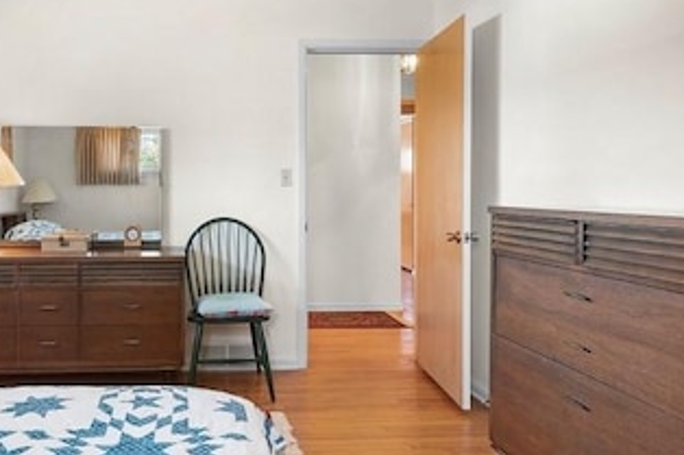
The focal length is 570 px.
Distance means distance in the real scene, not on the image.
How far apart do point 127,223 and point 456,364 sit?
2.04 meters

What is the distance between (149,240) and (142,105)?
86 centimetres

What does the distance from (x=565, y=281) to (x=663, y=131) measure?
66cm

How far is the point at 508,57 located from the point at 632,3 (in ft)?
2.67

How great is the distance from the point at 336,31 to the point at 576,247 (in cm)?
231

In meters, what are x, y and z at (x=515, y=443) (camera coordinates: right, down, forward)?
(0.58, 0.76, 2.32)

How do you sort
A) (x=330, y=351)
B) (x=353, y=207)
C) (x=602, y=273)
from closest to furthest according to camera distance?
(x=602, y=273) < (x=330, y=351) < (x=353, y=207)

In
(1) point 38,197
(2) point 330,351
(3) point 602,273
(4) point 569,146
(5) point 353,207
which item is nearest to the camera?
(3) point 602,273

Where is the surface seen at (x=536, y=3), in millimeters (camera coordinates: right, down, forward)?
(856, -1045, 2837)

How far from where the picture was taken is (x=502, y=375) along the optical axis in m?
2.37

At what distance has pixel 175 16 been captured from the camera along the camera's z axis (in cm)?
339

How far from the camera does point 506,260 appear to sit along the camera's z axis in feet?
7.61

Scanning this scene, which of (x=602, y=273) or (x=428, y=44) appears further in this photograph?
(x=428, y=44)

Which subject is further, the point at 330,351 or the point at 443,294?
the point at 330,351

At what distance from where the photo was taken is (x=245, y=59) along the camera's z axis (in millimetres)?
3551

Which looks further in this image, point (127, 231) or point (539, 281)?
point (127, 231)

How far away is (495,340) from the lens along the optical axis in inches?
94.7

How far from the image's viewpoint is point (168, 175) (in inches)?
137

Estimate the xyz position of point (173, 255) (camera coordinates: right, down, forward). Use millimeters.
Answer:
(-958, 158, 3101)

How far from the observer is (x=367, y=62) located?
544 centimetres

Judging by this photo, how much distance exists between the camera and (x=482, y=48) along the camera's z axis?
336cm

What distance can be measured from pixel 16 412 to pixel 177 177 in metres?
2.36

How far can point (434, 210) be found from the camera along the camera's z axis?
3546 millimetres
